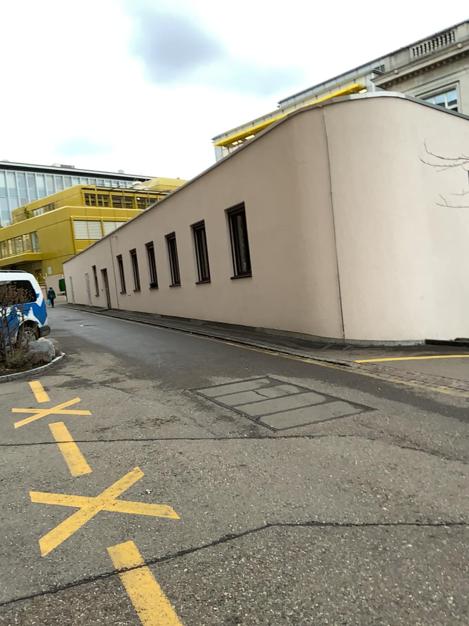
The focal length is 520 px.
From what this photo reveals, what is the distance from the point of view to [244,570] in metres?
2.52

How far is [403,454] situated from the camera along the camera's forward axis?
3.88m

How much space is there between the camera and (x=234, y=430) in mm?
4742

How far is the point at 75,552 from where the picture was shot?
276 centimetres

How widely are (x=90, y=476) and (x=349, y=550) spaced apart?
2.00 meters

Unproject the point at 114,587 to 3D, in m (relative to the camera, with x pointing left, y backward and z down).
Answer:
(0.57, -2.48, 1.34)

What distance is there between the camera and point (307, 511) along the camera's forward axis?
3094 millimetres

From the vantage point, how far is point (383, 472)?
3590 mm

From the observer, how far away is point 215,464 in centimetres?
393

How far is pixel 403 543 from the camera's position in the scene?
269cm

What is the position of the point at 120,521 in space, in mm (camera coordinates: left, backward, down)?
(663, -3025, 1251)

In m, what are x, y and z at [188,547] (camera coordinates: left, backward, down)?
(0.24, -2.75, 1.28)

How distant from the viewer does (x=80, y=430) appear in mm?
4945

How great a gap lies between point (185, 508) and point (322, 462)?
115 centimetres
